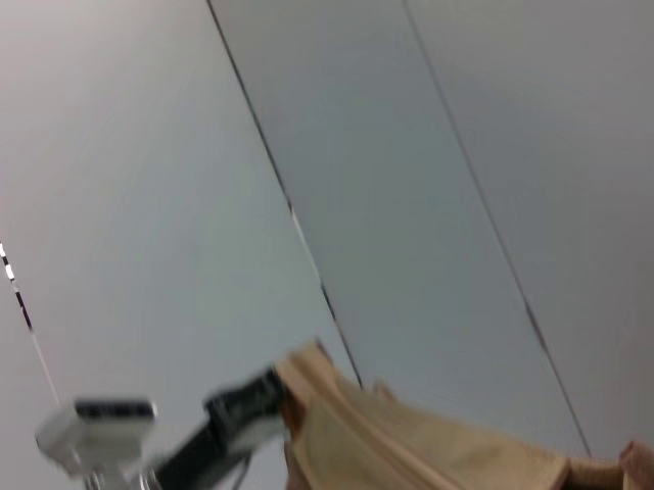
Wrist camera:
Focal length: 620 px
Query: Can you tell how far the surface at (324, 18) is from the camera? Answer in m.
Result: Around 0.770 m.
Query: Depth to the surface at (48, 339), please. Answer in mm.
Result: Around 798 mm.
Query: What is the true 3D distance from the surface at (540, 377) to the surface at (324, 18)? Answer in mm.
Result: I'd say 499 mm.
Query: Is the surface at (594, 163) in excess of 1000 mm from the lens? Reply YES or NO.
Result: NO
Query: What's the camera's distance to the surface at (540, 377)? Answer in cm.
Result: The surface at (540, 377) sits about 70.4 cm away.
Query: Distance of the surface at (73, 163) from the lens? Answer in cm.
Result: Approximately 84.5 cm.
